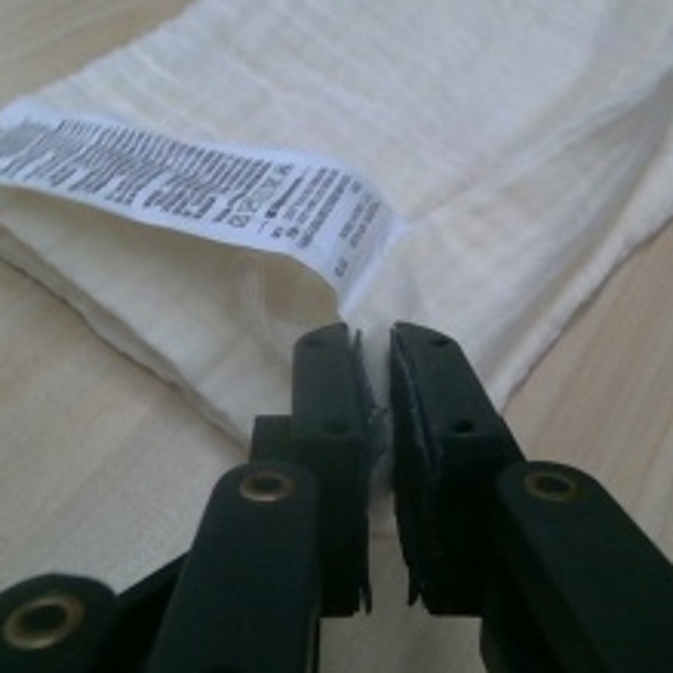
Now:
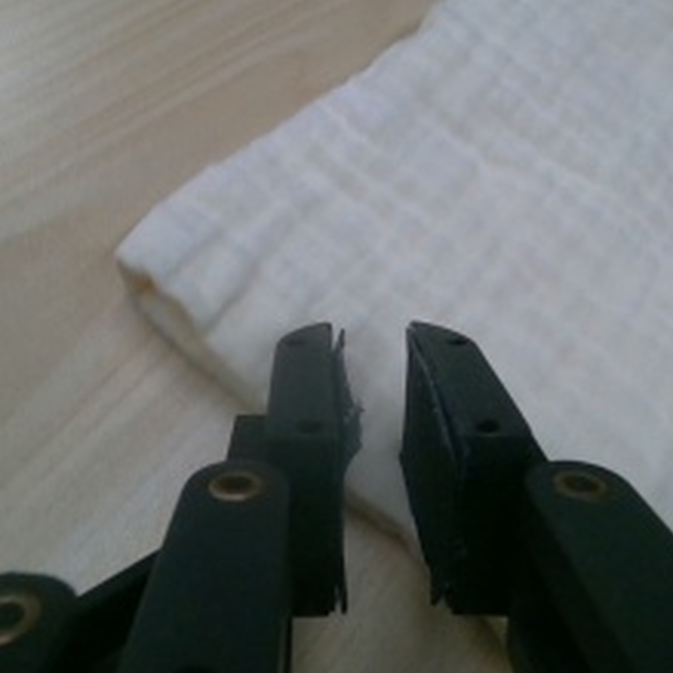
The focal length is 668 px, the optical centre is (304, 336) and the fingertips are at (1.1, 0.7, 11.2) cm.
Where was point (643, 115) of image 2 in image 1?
[426, 48]
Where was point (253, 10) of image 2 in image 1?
out of view
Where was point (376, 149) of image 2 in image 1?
[176, 79]
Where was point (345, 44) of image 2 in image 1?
[167, 3]
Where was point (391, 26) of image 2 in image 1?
out of view
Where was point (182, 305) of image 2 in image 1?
[0, 214]
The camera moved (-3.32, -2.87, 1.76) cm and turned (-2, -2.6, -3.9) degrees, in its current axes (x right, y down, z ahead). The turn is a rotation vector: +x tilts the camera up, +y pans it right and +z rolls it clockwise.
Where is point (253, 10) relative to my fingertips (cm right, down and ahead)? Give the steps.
In image 1: out of view, so can't triangulate
Depth: about 16.9 cm
Right of the camera = (x - centre x) * depth / focal length = (253 - 304) * 16.9 / 668 = -1.3 cm
Down from the camera = (y - centre y) * depth / focal length = (10 - 336) * 16.9 / 668 = -8.2 cm
Offset = (right, down, depth) - fingertips = (-1.3, -8.2, 16.9) - (1.1, 0.7, 11.2) = (-2.4, -8.9, 5.7) cm
Is that point where the fingertips would close? no
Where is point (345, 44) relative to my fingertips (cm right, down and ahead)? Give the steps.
In image 1: (167, 3)
Lens distortion: small
With the camera's turn undone = (167, 3) rotated by (2, 2.6, 3.9) degrees = (220, -32)
Disparity in x = 220 - 345 = -125 px
Pixels from centre = 220 - 304 = -84 px
Depth = (focal length * move right - pixels from centre * move ahead) / disparity = (668 * (-3.32) - (-84) * 1.76) / (-125) = (-2217.76 - (-147.84)) / (-125) = -2069.92 / (-125) = 16.6 cm
Right of the camera = (x - centre x) * depth / focal length = (345 - 304) * 16.6 / 668 = 1.0 cm
Down from the camera = (y - centre y) * depth / focal length = (44 - 336) * 16.6 / 668 = -7.3 cm
Offset = (right, down, depth) - fingertips = (1.0, -7.3, 16.6) - (1.1, 0.7, 11.2) = (-0.1, -8.0, 5.4) cm
Is that point where the fingertips would close? no
